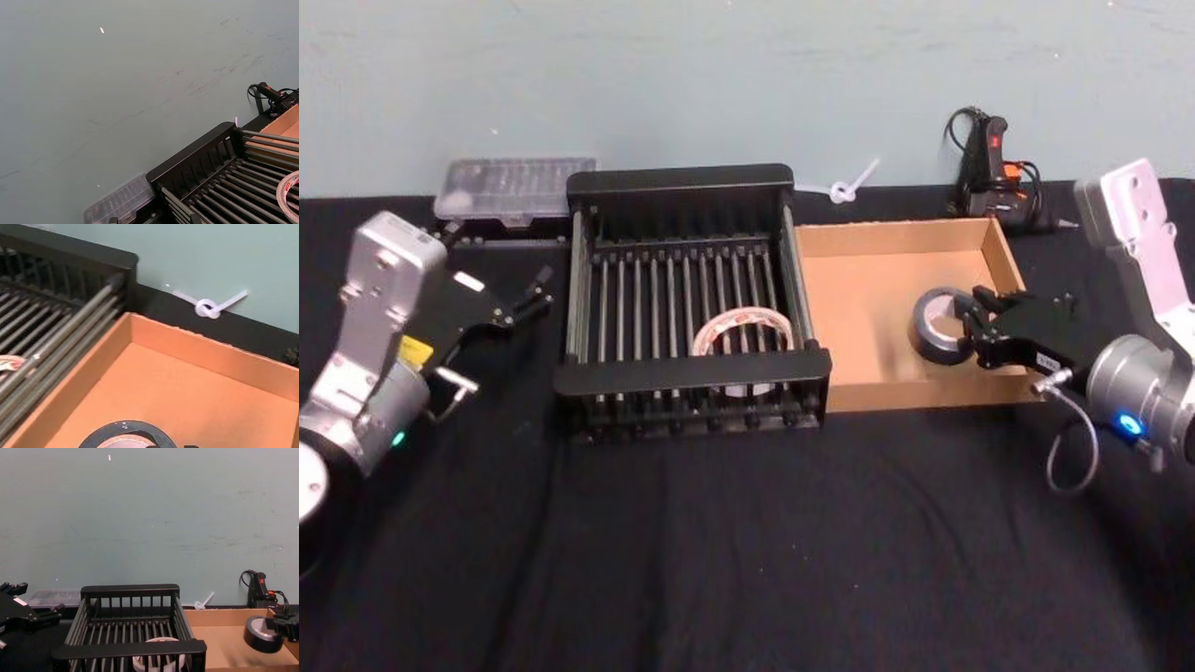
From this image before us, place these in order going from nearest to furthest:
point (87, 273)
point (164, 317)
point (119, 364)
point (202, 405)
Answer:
1. point (202, 405)
2. point (119, 364)
3. point (87, 273)
4. point (164, 317)

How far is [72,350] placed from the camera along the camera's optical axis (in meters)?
0.298

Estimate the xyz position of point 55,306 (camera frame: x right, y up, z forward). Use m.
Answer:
(-0.114, 0.035, 0.411)

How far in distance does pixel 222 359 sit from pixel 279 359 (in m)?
0.075

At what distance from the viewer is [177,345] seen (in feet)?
1.144

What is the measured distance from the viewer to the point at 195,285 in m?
0.431

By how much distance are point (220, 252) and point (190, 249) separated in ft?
0.125

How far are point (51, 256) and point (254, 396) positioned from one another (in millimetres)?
263

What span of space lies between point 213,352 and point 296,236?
14.2 cm

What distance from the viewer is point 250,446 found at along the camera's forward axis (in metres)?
0.278

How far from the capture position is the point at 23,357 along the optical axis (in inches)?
13.33

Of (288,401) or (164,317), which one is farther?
(164,317)

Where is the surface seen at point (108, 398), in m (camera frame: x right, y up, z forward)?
(-0.039, -0.060, 0.317)

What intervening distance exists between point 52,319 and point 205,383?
0.626 feet

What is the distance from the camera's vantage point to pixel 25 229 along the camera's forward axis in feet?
1.308

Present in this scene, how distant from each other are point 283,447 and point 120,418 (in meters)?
0.144

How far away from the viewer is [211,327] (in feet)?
1.319

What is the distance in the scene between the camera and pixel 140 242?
436 mm

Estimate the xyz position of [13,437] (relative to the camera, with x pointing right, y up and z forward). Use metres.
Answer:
(-0.098, -0.074, 0.240)

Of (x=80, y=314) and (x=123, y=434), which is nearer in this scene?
(x=123, y=434)

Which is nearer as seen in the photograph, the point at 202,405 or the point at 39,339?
the point at 202,405

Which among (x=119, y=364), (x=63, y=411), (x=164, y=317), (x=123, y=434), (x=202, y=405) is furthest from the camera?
(x=164, y=317)

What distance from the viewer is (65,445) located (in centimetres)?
27.9
